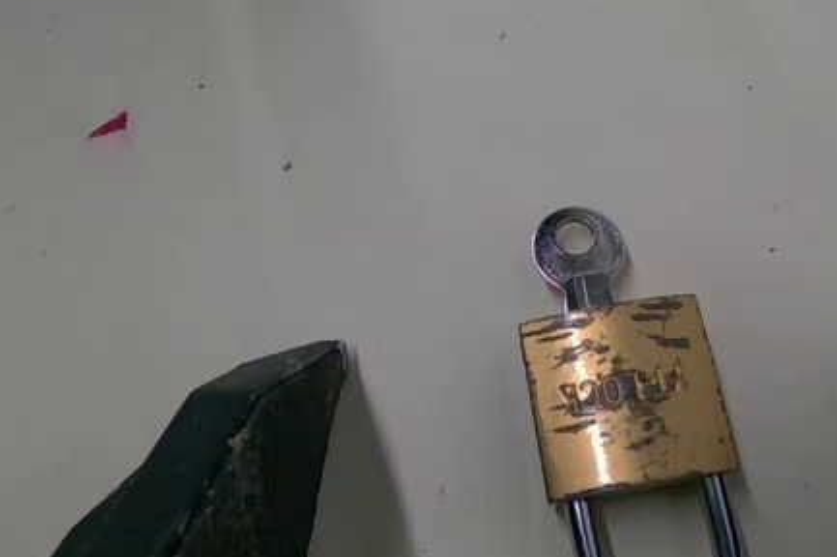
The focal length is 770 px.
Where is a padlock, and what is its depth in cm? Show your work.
Position in the image: (629, 409)
Endpoints: (537, 444), (723, 407)
Size in pixels = √((723 − 537)² + (444 − 407)²) = 190 px
Actual size ≈ 2.3 cm
Depth = focal length × actual size ÷ size in pixels = 770 × 2.3 ÷ 190 = 9.3 cm
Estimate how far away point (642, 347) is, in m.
0.096
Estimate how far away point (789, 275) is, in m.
0.108
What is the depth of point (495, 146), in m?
0.116
